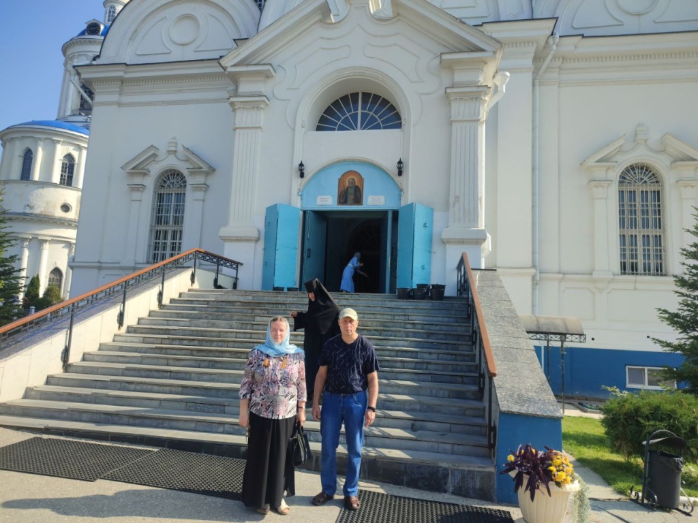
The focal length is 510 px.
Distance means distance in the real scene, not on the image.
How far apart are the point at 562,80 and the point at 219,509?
1468 centimetres

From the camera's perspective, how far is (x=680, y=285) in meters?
9.34

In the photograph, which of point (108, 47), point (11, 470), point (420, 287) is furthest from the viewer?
point (108, 47)

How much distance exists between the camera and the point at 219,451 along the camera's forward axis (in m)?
5.78

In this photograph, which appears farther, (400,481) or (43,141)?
(43,141)

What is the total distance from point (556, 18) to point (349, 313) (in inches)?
512

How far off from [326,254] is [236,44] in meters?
7.68

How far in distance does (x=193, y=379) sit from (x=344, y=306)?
3417mm

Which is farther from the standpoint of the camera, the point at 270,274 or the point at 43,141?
the point at 43,141

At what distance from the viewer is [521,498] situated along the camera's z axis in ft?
14.6

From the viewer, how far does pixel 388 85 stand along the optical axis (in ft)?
43.8

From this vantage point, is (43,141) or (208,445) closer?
(208,445)

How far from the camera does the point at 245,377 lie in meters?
4.41

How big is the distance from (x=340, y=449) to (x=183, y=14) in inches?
677

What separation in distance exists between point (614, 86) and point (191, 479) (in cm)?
1489

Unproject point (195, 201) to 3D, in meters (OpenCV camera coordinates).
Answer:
(-4.89, -1.90, 16.19)

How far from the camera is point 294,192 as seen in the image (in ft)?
43.9

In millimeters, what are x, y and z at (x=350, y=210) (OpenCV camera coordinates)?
(45, -1351, 13367)

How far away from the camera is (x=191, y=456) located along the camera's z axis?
5672 mm

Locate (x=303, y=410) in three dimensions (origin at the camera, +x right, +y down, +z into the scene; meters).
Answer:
(-0.40, 1.32, 4.51)

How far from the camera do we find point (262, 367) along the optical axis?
14.4 feet

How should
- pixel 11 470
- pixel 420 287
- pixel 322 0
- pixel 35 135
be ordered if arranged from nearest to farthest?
1. pixel 11 470
2. pixel 420 287
3. pixel 322 0
4. pixel 35 135

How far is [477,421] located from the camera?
613cm
